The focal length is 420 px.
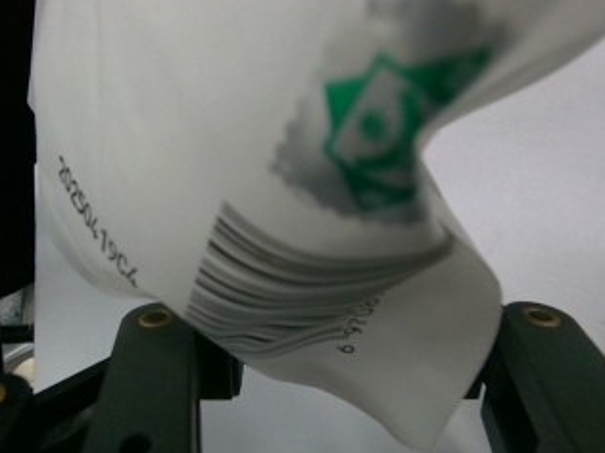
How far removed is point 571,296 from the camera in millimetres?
136

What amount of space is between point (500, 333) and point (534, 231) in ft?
0.331

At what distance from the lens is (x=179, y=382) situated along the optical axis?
0.199ft

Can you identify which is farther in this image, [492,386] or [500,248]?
[500,248]

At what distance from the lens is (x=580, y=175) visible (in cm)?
16.7

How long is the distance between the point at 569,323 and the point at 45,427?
86 millimetres

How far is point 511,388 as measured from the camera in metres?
0.068

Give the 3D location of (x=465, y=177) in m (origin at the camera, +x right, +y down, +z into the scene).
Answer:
(0.071, -0.022, 0.185)

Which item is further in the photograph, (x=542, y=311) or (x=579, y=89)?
(x=579, y=89)

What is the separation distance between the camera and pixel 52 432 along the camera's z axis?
0.063 meters

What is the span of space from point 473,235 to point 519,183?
0.033 m

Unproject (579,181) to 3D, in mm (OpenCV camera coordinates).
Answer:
(108, -18, 165)

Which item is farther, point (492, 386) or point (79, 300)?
point (79, 300)

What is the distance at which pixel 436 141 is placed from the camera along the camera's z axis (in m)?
0.208

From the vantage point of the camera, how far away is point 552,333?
0.069 metres

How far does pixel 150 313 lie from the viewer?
76 millimetres

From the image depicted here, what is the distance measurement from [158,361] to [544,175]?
168 mm

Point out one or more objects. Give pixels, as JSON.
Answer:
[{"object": "pouch", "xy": [267, 141]}]
